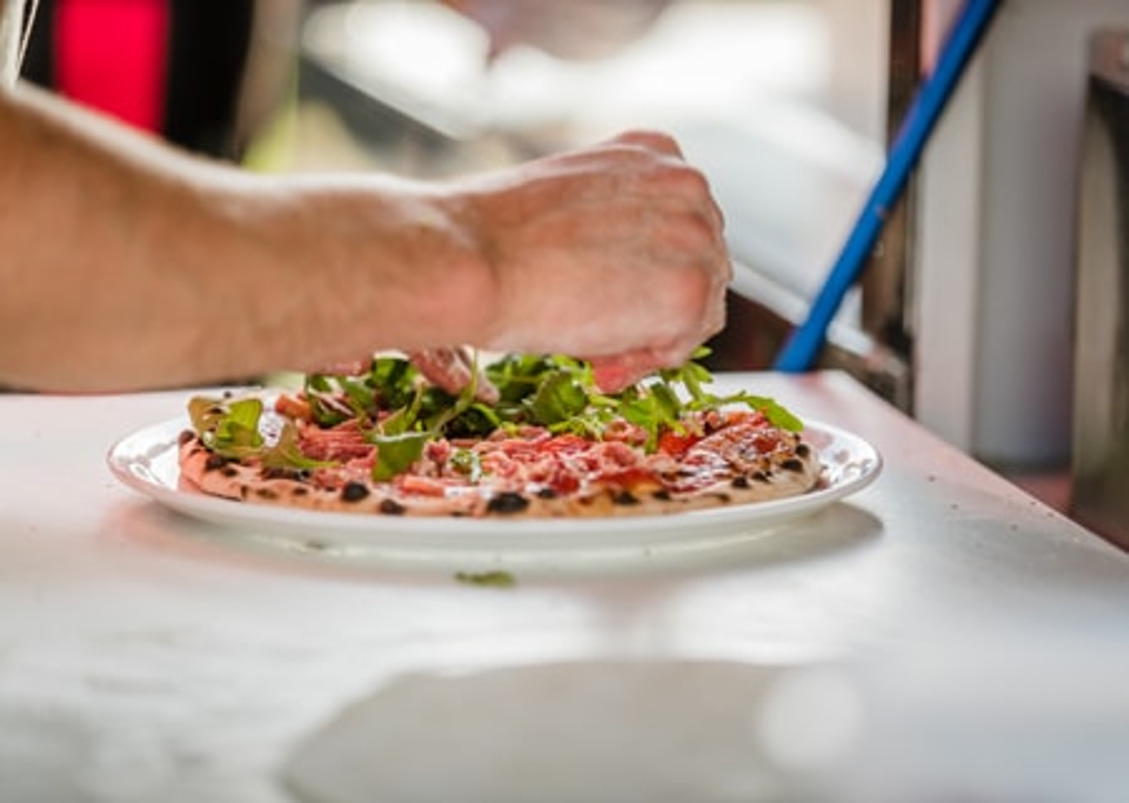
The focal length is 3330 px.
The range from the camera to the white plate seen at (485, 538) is 1.27 metres.
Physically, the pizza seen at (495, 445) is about 0.27 metres in length.
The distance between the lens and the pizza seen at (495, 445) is 1.41 metres.
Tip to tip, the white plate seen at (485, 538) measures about 0.29 metres.
